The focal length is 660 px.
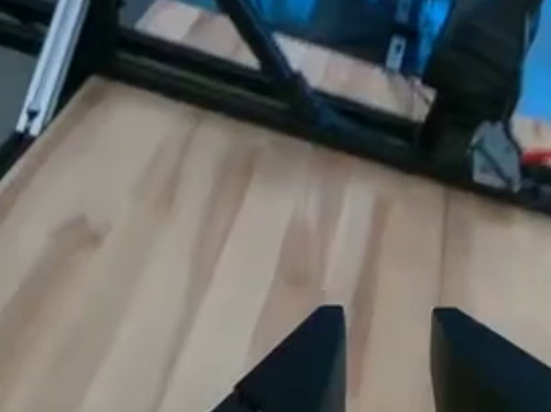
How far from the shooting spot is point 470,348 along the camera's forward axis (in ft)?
0.281

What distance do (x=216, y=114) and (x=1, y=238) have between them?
0.813ft

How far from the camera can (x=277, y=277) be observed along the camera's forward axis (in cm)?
53.6

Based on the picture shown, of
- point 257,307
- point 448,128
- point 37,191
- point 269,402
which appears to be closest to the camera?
point 269,402

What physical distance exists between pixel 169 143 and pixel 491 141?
316 millimetres

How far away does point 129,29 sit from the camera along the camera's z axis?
70.6cm

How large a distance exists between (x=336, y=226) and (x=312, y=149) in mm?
107

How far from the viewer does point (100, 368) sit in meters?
0.449

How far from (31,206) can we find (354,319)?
0.269m

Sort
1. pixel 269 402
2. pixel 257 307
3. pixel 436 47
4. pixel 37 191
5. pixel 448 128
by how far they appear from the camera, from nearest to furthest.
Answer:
pixel 269 402 < pixel 257 307 < pixel 37 191 < pixel 436 47 < pixel 448 128

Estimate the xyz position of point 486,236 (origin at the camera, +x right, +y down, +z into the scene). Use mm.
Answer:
(205, 29, 624)

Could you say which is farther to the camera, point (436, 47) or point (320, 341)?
point (436, 47)

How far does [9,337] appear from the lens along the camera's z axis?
0.453 metres

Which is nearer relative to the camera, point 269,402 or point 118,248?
point 269,402

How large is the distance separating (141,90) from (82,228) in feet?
0.640

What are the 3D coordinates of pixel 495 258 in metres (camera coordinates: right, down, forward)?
(0.207, 0.050, 0.605)

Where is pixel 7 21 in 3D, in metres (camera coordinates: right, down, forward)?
(-0.262, -0.181, 0.683)

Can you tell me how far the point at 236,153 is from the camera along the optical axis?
636 mm

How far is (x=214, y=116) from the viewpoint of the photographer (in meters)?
0.672

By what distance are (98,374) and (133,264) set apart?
0.098m

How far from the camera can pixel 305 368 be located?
8.1cm

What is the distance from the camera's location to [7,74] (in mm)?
1984

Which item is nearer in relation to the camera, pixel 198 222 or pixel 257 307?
pixel 257 307
